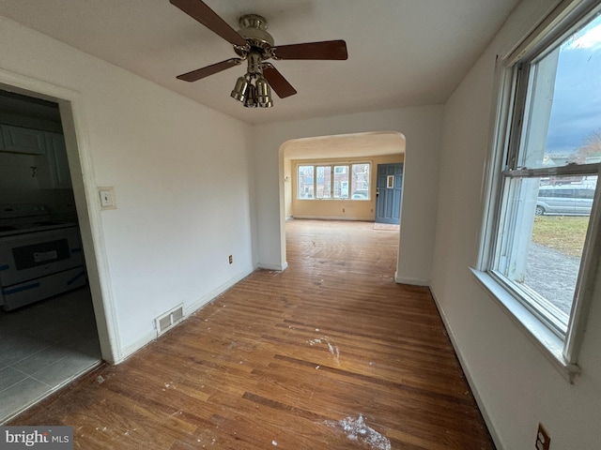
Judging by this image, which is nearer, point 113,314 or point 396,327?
point 113,314

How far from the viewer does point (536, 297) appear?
3.54 feet

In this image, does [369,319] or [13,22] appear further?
[369,319]

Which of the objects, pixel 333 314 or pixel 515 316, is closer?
pixel 515 316

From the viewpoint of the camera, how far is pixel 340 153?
22.1 feet

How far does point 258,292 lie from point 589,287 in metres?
2.69

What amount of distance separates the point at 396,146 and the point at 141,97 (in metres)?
5.30

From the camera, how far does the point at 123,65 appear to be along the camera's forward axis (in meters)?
1.70

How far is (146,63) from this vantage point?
1678mm

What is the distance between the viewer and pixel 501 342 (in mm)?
1190

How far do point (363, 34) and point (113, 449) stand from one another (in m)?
2.60

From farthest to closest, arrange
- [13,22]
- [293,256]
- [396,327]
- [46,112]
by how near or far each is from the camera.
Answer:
1. [293,256]
2. [46,112]
3. [396,327]
4. [13,22]

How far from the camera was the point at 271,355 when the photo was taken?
1839 mm

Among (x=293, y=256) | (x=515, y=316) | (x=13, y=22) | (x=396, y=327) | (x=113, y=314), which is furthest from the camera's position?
(x=293, y=256)

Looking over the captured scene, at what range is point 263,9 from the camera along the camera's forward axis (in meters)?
1.18

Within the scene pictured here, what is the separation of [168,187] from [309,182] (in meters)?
6.53

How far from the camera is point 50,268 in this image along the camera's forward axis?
8.89 ft

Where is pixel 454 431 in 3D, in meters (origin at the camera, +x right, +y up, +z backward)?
(0.82, -1.09, -1.25)

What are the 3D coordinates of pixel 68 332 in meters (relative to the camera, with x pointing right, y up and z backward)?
(-2.08, -0.96, -2.12)

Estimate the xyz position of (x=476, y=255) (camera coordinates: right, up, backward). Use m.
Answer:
(1.14, -0.20, -1.54)

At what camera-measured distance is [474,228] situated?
1601 mm

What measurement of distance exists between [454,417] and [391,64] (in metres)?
2.30

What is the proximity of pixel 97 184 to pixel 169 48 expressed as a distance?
40.0 inches
